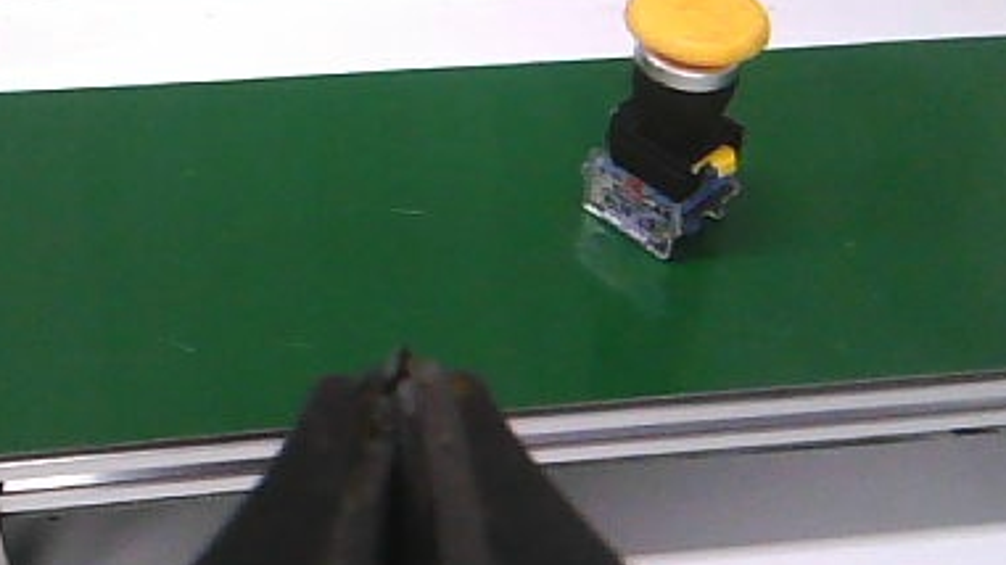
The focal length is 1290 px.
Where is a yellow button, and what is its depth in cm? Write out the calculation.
Pixel: (698, 22)
Endpoints: (629, 21), (769, 21)
Apparent span = 769 - 629 = 140 px
Physical span: about 3.7 cm
Distance = focal length * physical span / apparent span = 1290 * 3.7 / 140 = 34.1 cm
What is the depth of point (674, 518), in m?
0.391
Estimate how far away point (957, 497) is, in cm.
40.0
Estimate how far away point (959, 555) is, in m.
0.384
